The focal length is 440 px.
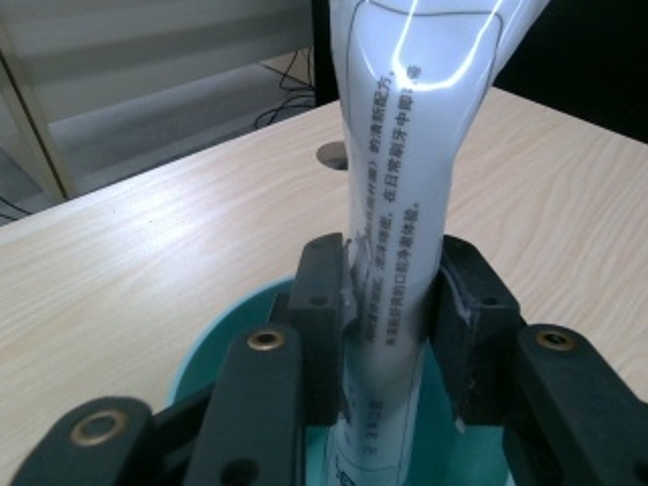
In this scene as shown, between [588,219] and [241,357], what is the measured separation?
345 mm

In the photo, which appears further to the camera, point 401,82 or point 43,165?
point 43,165

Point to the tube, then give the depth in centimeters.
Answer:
(401,203), 7.9 centimeters

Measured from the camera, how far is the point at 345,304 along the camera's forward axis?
0.08 m

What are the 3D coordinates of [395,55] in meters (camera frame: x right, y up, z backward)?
(0.011, 0.029, -0.068)

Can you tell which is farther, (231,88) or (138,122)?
(231,88)

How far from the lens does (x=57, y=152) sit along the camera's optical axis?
134.2 centimetres

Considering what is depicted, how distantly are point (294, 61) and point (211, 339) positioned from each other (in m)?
2.31

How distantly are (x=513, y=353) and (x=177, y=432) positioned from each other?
55 millimetres

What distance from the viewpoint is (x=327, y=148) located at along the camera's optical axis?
0.40 meters

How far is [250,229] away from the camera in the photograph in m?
0.31

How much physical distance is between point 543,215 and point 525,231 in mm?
31

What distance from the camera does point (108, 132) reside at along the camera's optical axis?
67.37 inches

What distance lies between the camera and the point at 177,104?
192.4 cm

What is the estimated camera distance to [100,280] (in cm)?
27.1

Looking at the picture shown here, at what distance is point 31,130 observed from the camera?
1248 millimetres

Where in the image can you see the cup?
[221,355]

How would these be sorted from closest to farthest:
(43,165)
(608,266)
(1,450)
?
(1,450) → (608,266) → (43,165)

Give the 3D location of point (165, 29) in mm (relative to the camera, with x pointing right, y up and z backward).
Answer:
(-489, 659, -1373)
